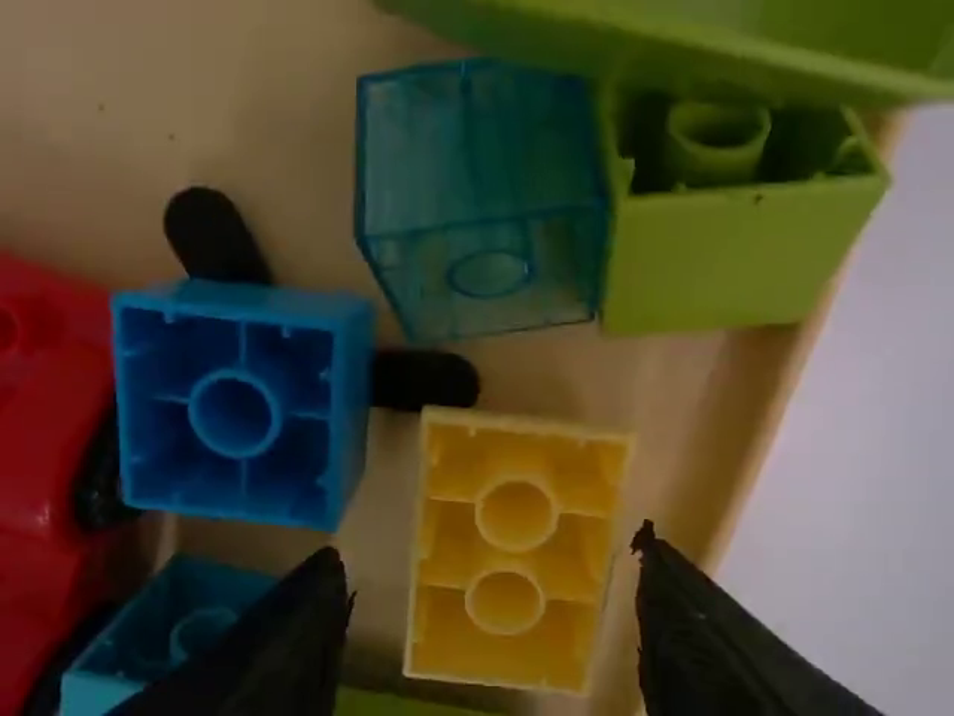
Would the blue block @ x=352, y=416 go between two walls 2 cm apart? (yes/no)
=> No
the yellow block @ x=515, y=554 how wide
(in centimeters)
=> My estimate is 3.2 cm.
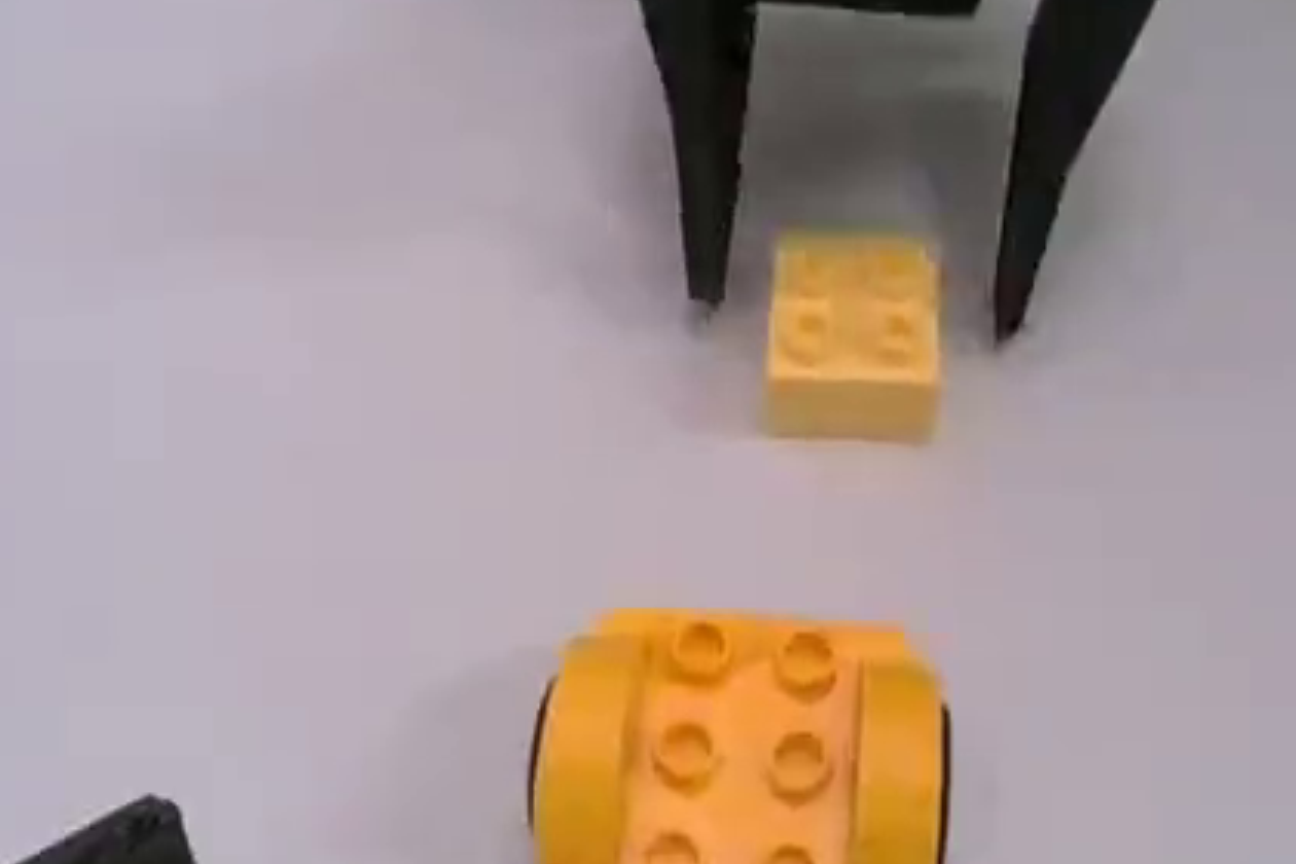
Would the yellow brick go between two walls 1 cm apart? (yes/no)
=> No
